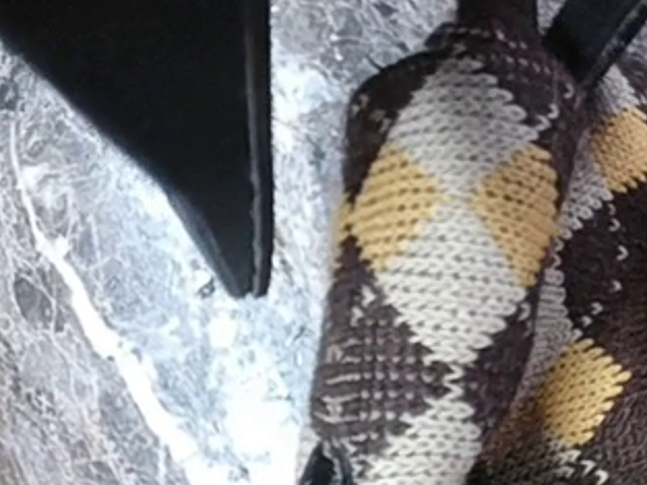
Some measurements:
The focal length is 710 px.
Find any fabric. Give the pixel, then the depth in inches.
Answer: (455, 252), 3.0 in
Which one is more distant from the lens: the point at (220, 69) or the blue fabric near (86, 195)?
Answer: I can't spot any blue fabric.
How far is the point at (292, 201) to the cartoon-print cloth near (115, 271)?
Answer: I don't see the cartoon-print cloth anywhere in the frame.
